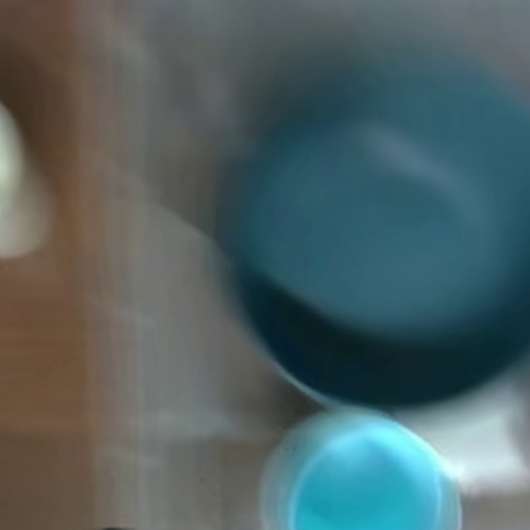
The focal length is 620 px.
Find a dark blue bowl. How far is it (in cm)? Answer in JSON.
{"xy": [402, 212], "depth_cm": 33.8}
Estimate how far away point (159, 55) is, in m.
0.37
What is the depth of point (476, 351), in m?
0.33
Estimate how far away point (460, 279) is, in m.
0.34
